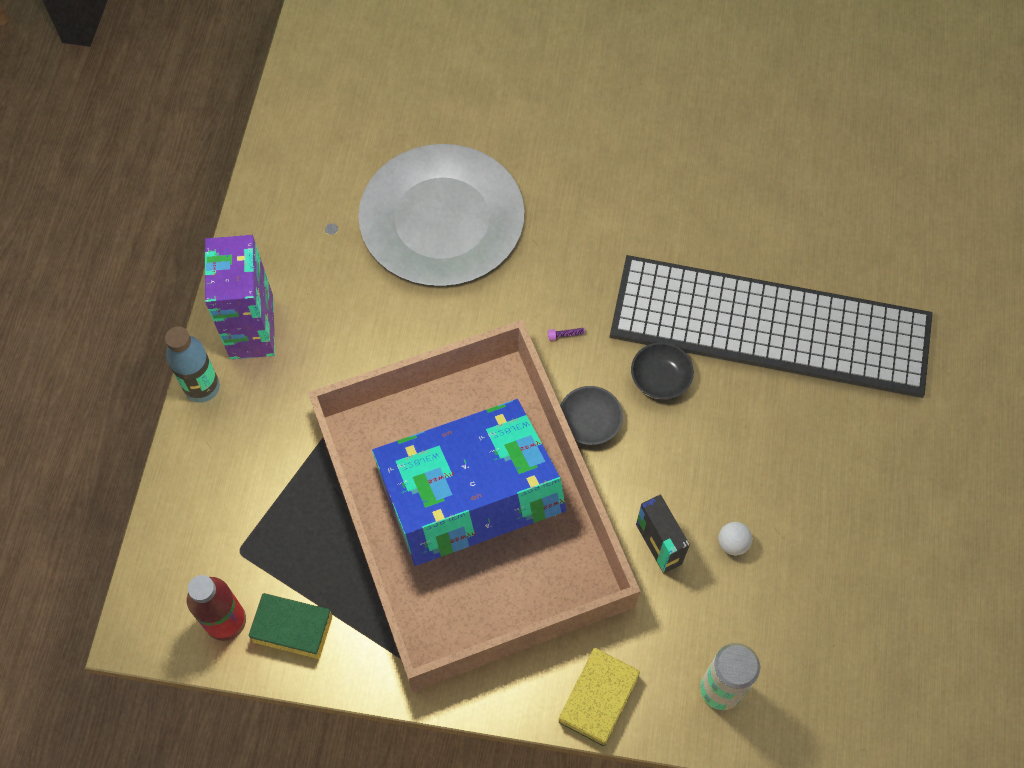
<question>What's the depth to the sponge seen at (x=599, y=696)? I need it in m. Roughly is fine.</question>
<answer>1.6 meters.</answer>
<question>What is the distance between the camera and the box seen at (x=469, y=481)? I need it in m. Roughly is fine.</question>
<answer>1.7 meters.</answer>
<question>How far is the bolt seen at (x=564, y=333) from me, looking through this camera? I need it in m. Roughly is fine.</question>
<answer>1.9 meters.</answer>
